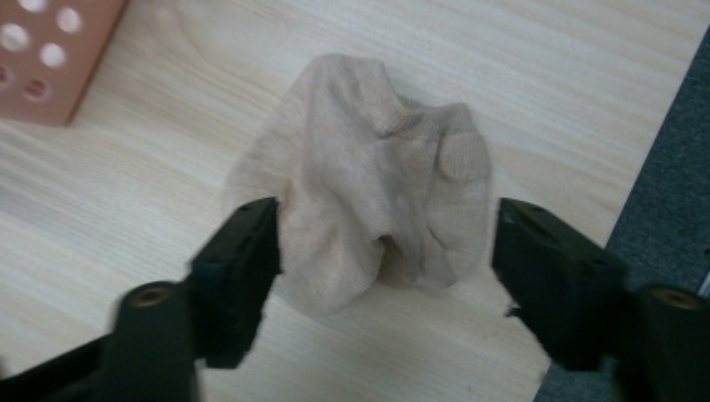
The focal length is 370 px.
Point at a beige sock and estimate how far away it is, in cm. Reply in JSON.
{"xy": [370, 163], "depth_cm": 13.1}
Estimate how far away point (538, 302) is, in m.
0.08
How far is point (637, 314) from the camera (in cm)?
6.3
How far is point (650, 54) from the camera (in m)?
0.15
